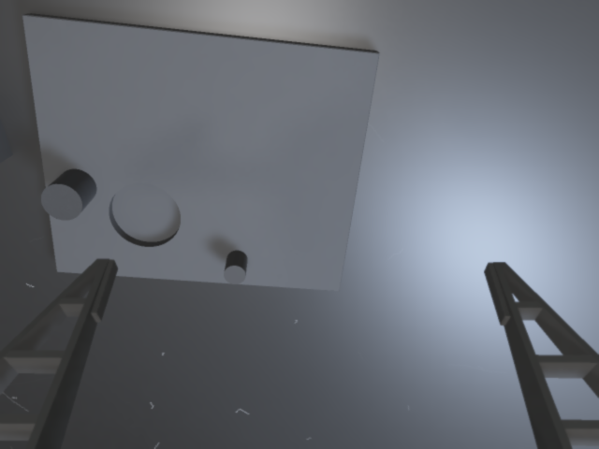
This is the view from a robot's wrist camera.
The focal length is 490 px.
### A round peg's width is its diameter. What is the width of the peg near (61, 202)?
2 centimetres

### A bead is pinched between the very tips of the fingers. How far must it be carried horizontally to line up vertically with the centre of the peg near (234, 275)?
9 centimetres

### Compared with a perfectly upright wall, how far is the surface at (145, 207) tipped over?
90 deg

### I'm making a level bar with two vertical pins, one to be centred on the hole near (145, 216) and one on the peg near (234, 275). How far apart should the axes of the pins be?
6 centimetres

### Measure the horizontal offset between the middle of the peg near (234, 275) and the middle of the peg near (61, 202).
10 centimetres

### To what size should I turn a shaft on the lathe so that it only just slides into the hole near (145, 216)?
4 centimetres

